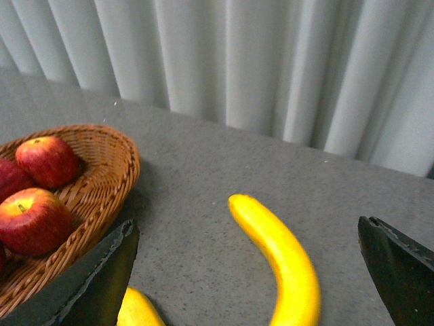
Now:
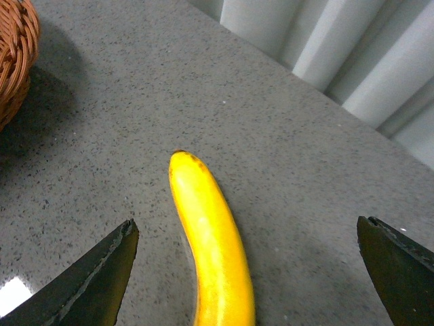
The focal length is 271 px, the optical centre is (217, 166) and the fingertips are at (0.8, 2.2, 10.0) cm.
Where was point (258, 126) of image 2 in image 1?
[274, 174]
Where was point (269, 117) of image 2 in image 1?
[279, 168]
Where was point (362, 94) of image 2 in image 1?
[332, 138]
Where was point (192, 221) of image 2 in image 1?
[255, 226]
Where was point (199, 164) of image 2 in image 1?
[248, 196]
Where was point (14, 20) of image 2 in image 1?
[126, 160]
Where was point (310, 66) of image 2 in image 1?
[293, 132]
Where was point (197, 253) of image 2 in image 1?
[264, 248]
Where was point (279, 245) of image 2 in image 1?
[315, 237]
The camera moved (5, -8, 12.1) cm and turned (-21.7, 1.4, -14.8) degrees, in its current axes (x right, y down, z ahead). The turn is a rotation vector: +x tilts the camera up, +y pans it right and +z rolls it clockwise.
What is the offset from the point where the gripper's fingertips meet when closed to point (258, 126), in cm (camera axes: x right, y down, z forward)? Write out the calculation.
Match in image 1: (274, 174)
Lens distortion: small
Corrected for the turn = (274, 174) rotated by (21.7, -1.4, 14.8) degrees = (280, 84)
Disparity in y = 84 - 126 = -42 px
Pixels from centre = 84 - 166 = -82 px
Depth = (focal length × move down - pixels from centre × move ahead) / disparity = (271 × (-8) - (-82) × 12.1) / (-42) = (-2168 - (-992.2)) / (-42) = -1175.8 / (-42) = 28.0 cm
Right of the camera = (x - centre x) × depth / focal length = (258 - 217) × 28.0 / 271 = 4.2 cm
Down from the camera = (y - centre y) × depth / focal length = (126 - 166) × 28.0 / 271 = -4.1 cm
Offset = (right, down, depth) - fingertips = (4.2, -4.1, 28.0) - (0.8, 2.2, 10.0) = (3.4, -6.3, 18.0) cm
Would the fingertips close on that exact spot? no
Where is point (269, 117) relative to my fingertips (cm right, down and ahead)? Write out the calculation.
Match in image 1: (279, 168)
Lens distortion: small
Corrected for the turn = (279, 168) rotated by (21.7, -1.4, 14.8) degrees = (287, 79)
Disparity in y = 79 - 117 = -38 px
Pixels from centre = 79 - 166 = -87 px
Depth = (focal length × move down - pixels from centre × move ahead) / disparity = (271 × (-8) - (-87) × 12.1) / (-38) = (-2168 - (-1052.7)) / (-38) = -1115.3 / (-38) = 29.3 cm
Right of the camera = (x - centre x) × depth / focal length = (269 - 217) × 29.3 / 271 = 5.6 cm
Down from the camera = (y - centre y) × depth / focal length = (117 - 166) × 29.3 / 271 = -5.3 cm
Offset = (right, down, depth) - fingertips = (5.6, -5.3, 29.3) - (0.8, 2.2, 10.0) = (4.8, -7.5, 19.3) cm
Would the fingertips close on that exact spot? no
